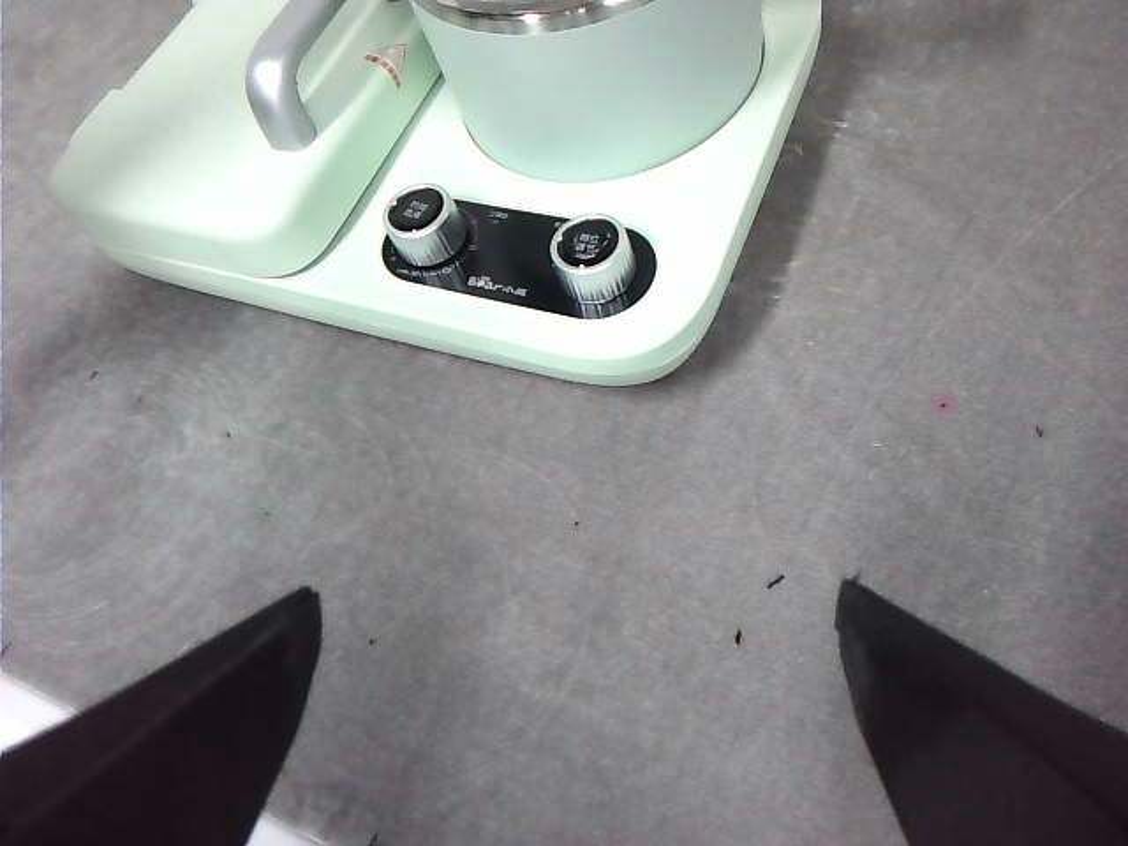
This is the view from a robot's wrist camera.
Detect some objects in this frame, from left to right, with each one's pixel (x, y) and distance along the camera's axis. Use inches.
- light green electric cooker: [564, 189]; 14.8 in
- light green pot: [573, 90]; 12.9 in

